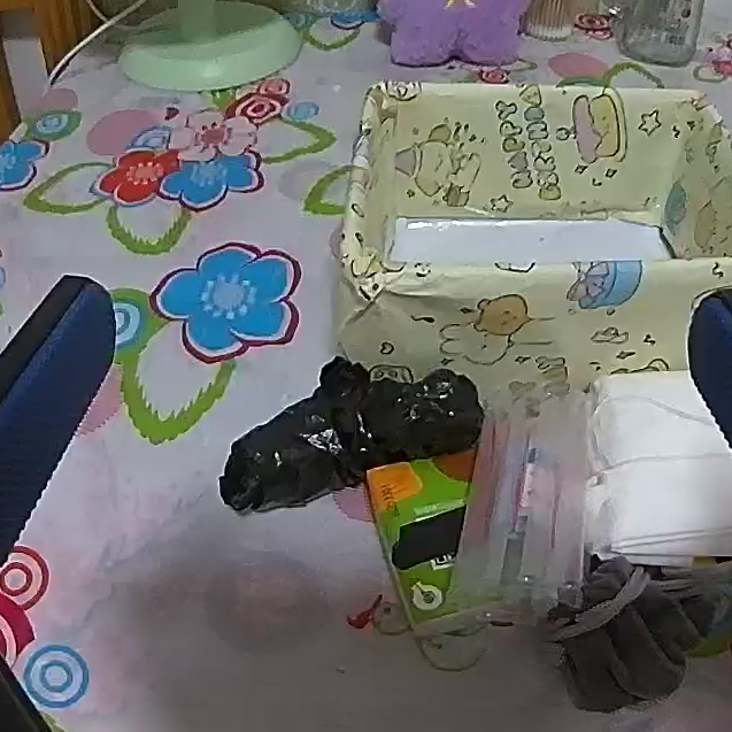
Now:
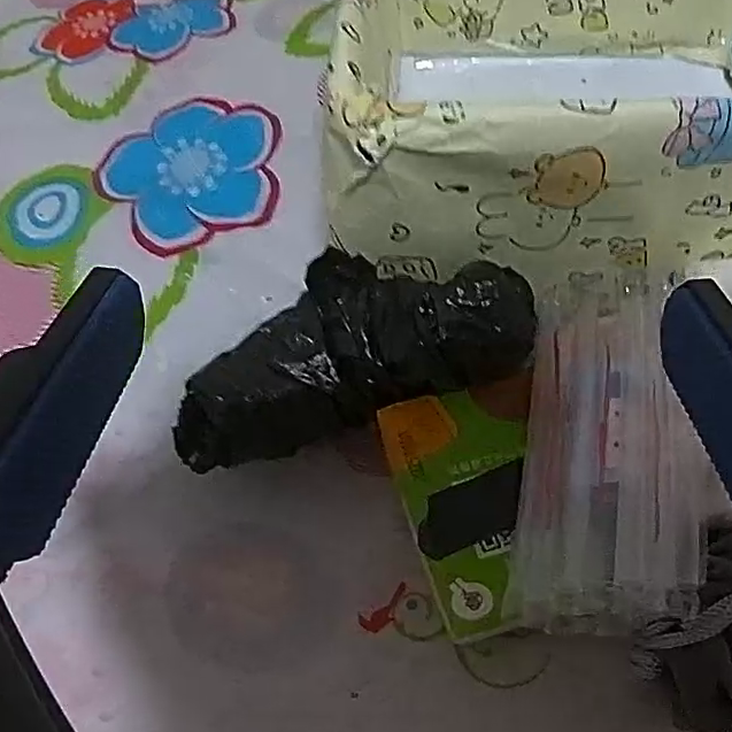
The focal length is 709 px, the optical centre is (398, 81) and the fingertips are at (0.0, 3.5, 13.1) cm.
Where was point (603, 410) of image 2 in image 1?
[521, 471]
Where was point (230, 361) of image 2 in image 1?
[263, 432]
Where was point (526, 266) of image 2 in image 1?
[475, 374]
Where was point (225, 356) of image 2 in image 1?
[260, 429]
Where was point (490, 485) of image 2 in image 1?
[444, 522]
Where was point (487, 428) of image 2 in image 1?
[445, 484]
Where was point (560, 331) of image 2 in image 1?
[498, 421]
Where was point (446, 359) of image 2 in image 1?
[416, 434]
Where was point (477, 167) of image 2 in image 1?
[439, 306]
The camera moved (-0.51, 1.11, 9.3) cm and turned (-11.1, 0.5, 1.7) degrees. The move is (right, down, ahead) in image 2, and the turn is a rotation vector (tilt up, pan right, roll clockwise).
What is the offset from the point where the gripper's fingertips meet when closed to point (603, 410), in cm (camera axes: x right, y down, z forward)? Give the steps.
Match in image 1: (521, 471)
Lens distortion: too large to triangulate
Depth by eye ≈ 16.3 cm
Right of the camera ≈ 5.3 cm
Down from the camera ≈ 8.5 cm
Offset = (right, down, depth) − fingertips = (5.3, 8.5, 16.3) − (0.0, 3.5, 13.1) = (5.3, 5.0, 3.2) cm
Between the fingers? no
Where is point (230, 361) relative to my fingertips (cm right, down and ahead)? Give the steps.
Match in image 1: (263, 432)
Lens distortion: too large to triangulate
Depth by eye ≈ 18.1 cm
Right of the camera ≈ -4.6 cm
Down from the camera ≈ 7.7 cm
Offset = (right, down, depth) − fingertips = (-4.6, 7.7, 18.1) − (0.0, 3.5, 13.1) = (-4.6, 4.2, 5.0) cm
Between the fingers? no
